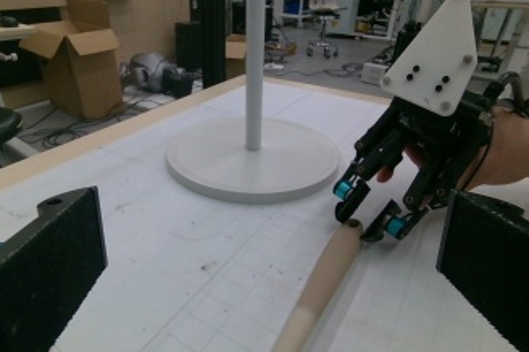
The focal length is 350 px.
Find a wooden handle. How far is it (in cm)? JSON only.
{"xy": [341, 251], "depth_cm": 27.4}
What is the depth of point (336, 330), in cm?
22.8
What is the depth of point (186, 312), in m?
0.239
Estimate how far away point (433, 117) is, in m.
0.264
